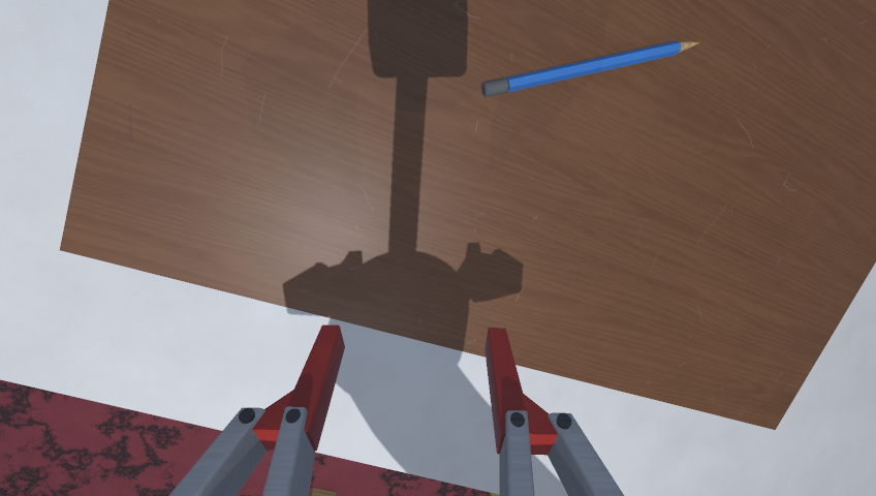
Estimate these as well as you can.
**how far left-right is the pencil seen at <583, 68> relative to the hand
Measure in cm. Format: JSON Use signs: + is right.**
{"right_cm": 9.4}

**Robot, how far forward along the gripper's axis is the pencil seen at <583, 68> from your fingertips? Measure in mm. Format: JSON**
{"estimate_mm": 132}

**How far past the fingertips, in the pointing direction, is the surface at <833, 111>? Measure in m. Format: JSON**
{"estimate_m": 0.173}

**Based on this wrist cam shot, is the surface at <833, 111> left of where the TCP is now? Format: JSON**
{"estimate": false}

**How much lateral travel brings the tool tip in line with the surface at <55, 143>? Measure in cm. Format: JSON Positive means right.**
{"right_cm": -17.7}

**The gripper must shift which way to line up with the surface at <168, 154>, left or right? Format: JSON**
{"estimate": "left"}

